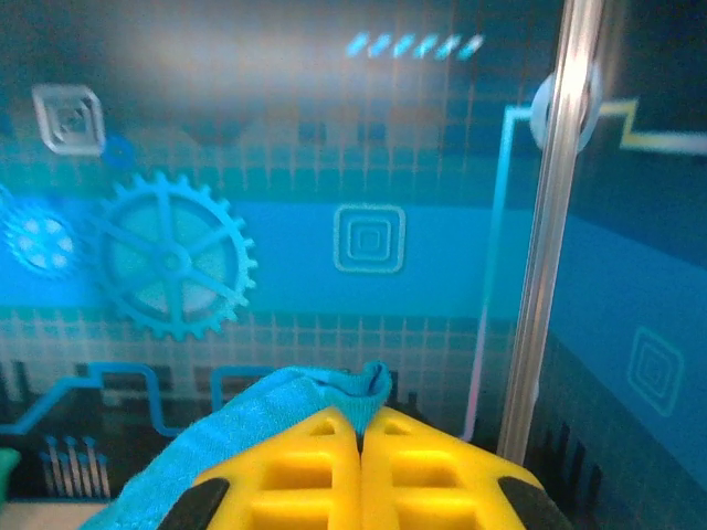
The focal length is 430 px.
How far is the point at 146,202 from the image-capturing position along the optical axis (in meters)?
0.680

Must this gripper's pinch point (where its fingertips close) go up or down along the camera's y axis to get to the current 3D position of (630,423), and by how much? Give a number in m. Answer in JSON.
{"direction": "down", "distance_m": 0.143}

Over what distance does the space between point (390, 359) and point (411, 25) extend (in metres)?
0.524

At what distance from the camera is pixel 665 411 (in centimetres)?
44.1

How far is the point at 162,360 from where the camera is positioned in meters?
0.767

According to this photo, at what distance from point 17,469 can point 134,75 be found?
0.783 m

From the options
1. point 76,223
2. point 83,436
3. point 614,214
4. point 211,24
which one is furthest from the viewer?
point 83,436

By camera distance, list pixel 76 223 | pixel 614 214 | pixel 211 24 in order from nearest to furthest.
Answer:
pixel 614 214
pixel 211 24
pixel 76 223

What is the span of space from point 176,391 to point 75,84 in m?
0.525

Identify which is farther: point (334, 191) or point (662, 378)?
point (334, 191)

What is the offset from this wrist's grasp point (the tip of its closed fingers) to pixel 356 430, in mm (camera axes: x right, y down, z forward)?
(-1, -5, -14)

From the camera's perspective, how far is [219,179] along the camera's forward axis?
2.193 ft

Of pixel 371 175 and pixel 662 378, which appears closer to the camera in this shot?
pixel 662 378

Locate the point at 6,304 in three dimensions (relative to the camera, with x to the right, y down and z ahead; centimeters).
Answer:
(-59.8, 6.0, 73.3)

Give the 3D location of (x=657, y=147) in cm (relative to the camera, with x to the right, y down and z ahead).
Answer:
(32.3, -13.0, 45.6)

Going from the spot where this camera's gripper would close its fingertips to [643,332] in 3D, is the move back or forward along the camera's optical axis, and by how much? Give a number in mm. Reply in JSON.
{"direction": "forward", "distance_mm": 381}

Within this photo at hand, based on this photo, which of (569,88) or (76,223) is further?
(76,223)

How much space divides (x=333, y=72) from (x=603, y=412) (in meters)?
0.586

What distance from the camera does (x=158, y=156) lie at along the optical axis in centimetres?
65.7

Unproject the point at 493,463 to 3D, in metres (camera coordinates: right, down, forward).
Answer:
(0.021, 0.030, 0.066)

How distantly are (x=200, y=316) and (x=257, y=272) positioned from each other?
0.132 metres

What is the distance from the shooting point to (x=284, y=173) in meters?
0.665

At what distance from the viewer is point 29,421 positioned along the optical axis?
80.2 cm

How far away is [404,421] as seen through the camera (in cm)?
8.2

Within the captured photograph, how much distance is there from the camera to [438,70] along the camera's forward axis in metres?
0.615

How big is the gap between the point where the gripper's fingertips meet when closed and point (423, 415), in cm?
75.3

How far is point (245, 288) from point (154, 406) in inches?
11.83
